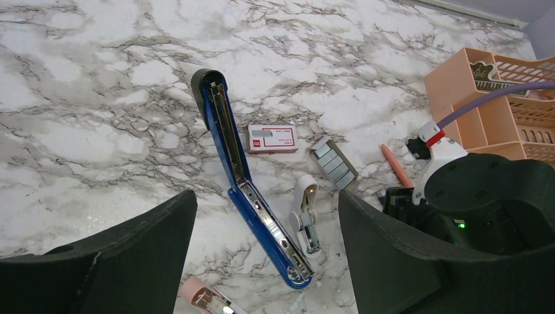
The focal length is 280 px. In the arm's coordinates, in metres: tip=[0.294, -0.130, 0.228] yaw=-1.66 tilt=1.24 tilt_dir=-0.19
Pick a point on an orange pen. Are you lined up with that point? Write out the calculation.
Orange pen: at (399, 171)
Where the gripper would land if lowered straight down: (219, 235)
Offset right in the image ≈ 0.267 m
Offset up in the image ≈ 0.101 m
Image right, in the arm's axes = (cos(yaw), sin(yaw)) = (cos(-1.66), sin(-1.66)) = (-0.089, -0.996)
Image up, in the arm's axes = (-sin(yaw), cos(yaw)) = (0.996, -0.089)
Move = offset right × image right + offset up × image up = 0.267 × (-0.089, -0.996) + 0.101 × (0.996, -0.089) = (0.077, -0.275) m
Target = tip + move = (0.294, -0.130) + (0.077, -0.275) = (0.371, -0.405) m
Distance to move = √(0.077² + (-0.275)²) = 0.286 m
Lined up (within 0.02 m)? 0.286 ≥ 0.02, so no
